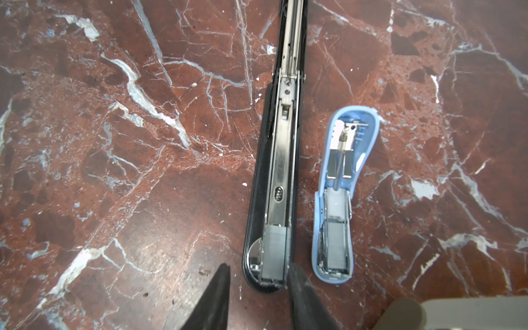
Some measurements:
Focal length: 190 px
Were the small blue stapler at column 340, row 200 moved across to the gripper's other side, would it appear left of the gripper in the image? yes
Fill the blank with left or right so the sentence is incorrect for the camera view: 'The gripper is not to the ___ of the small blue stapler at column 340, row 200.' left
